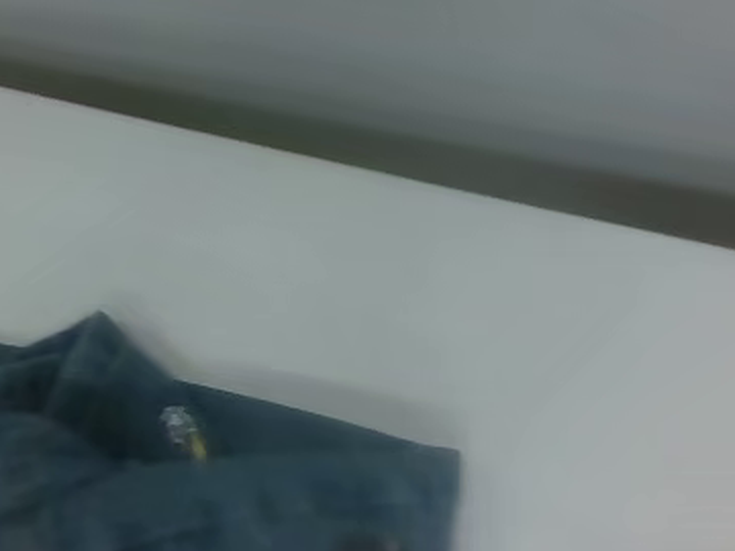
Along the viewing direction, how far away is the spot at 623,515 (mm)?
485 millimeters
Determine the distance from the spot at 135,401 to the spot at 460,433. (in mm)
142 millimeters
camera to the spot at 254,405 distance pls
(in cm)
53.2 centimeters
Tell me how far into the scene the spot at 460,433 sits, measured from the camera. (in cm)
50.9 centimeters
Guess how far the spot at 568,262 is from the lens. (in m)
0.540 meters
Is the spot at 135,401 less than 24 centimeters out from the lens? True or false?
False
